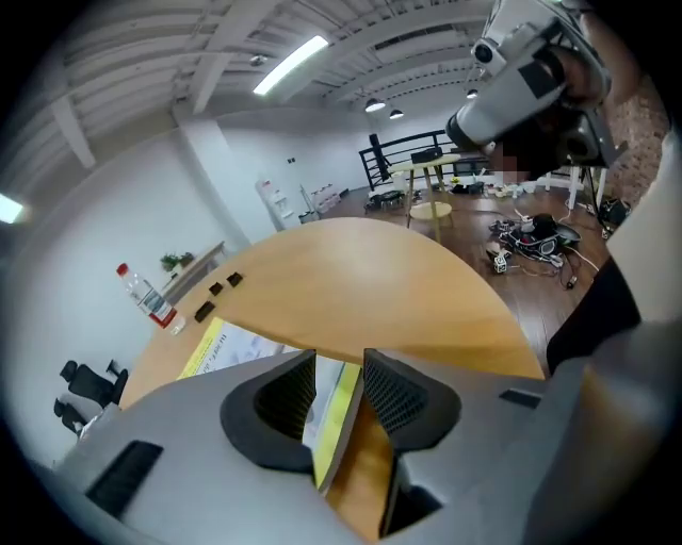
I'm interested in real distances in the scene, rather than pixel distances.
Prompt: What is the distance between point x=206, y=262 and point x=411, y=233, measured point to point?
Response: Roughly 1.73 metres in a straight line.

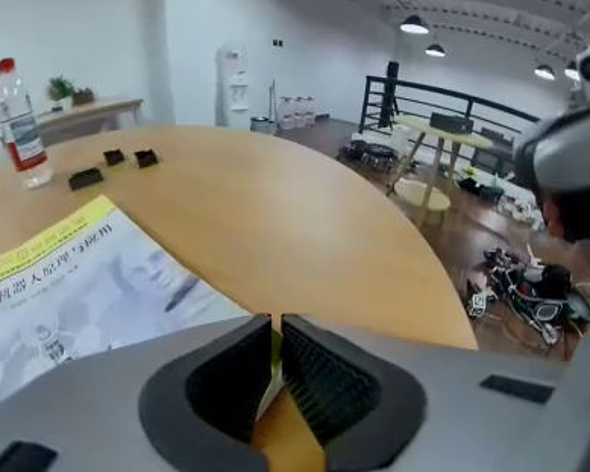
Prompt: What is the distance between the book @ x=69, y=286 and point x=354, y=137, measured point to point?
Response: Roughly 3.19 metres in a straight line.

